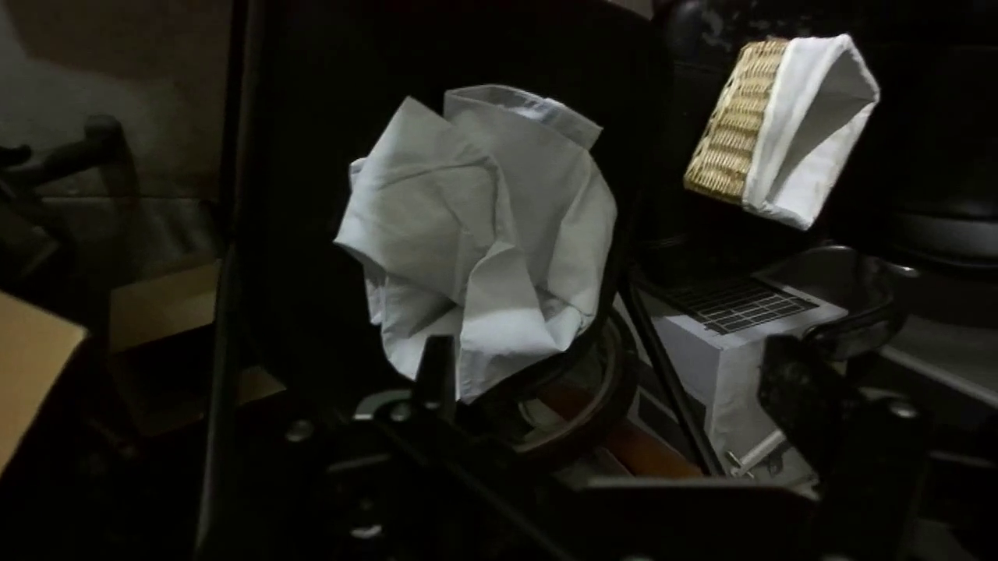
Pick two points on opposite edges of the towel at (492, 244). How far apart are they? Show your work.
True size ≈ 22.6 cm
Edges: (344, 213), (603, 268)
Size in pixels = √((603 − 344)² + (268 − 213)²) = 265 px
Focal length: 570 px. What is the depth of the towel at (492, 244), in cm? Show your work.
Depth = focal length × true size / size in pixels = 570 × 22.6 / 265 = 48.6 cm
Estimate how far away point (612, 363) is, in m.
1.151
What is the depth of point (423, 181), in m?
0.463
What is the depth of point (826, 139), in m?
0.914
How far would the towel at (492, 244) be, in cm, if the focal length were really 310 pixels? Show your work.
Depth = focal length × true size / size in pixels = 310 × 22.6 / 265 = 26.4 cm
